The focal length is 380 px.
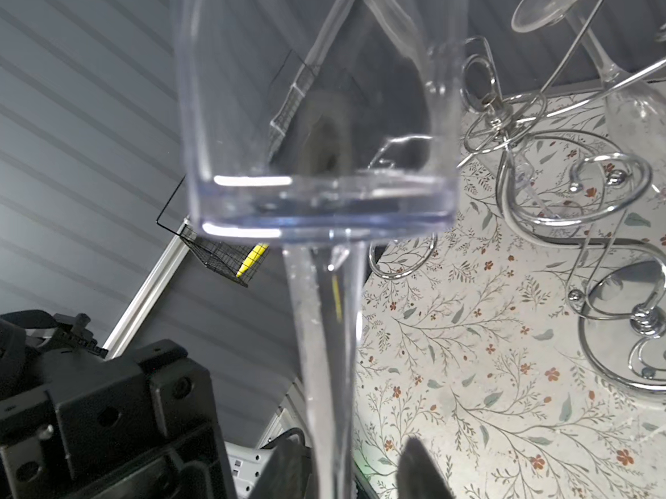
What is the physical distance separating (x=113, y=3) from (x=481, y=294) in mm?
740

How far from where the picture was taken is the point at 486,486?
46.1 cm

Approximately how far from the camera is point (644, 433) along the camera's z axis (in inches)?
14.54

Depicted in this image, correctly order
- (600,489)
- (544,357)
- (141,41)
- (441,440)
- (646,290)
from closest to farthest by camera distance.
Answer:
(600,489)
(646,290)
(544,357)
(441,440)
(141,41)

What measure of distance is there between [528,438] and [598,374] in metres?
0.107

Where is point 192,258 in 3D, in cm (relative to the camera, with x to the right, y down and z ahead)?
(-27.0, 1.5, 75.5)

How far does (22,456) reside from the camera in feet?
0.398

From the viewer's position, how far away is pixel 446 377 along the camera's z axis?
58.0 centimetres

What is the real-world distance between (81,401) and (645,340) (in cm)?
48.5

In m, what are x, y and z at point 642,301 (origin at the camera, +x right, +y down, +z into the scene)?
(0.339, 0.053, 0.402)

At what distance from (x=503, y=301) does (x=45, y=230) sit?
743 millimetres

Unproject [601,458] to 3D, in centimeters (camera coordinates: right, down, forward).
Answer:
(27.9, 20.3, 38.6)

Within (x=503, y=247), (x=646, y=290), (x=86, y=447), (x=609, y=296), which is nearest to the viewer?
(x=86, y=447)

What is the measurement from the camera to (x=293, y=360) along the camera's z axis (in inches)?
35.29

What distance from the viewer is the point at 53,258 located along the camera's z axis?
664 mm

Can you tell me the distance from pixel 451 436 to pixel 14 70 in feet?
2.693

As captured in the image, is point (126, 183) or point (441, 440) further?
point (126, 183)

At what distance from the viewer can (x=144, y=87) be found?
669 millimetres

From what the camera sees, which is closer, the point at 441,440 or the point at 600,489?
the point at 600,489

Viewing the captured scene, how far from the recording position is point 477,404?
0.521 m

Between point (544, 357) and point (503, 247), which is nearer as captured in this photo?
point (544, 357)

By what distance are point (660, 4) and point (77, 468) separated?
746 mm

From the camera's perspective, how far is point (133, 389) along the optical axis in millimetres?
140
